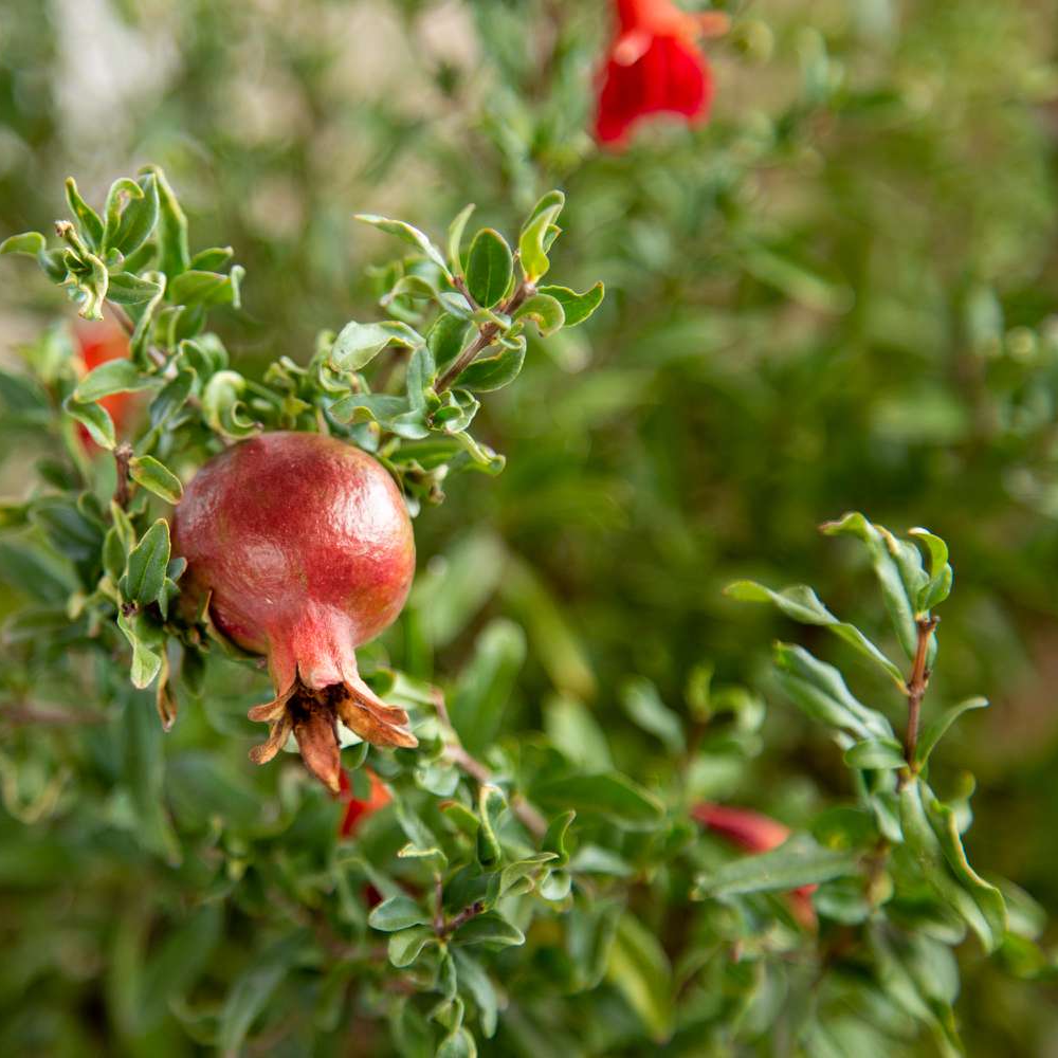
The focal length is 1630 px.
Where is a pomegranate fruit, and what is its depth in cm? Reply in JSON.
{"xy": [304, 582], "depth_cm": 25.4}
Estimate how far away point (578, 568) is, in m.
0.530
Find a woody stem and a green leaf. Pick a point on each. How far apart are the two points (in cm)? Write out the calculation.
Woody stem: pixel (917, 686), depth ≈ 28.7 cm
Green leaf: pixel (148, 776), depth ≈ 32.2 cm
Gap in the image plane ≈ 14.1 cm
Depth gap = 32.2 - 28.7 = 3.5 cm
Straight-line distance = √(gap in the image plane² + depth gap²) = √(14.1² + 3.5²) = 14.5 cm
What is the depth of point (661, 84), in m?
0.362
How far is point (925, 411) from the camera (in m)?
0.443
